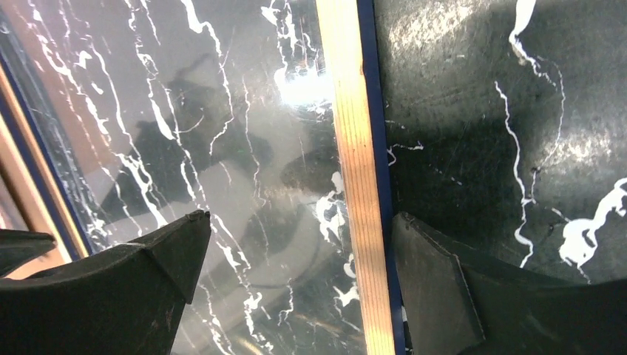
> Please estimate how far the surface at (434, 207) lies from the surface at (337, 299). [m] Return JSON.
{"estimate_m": 0.087}
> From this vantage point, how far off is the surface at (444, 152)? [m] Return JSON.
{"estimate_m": 0.134}
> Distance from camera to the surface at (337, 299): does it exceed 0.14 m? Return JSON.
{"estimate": true}
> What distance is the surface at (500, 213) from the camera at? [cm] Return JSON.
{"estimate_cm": 13.2}
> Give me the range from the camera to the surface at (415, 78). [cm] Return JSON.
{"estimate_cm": 12.8}
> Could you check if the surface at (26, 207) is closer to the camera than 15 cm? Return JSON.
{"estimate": false}
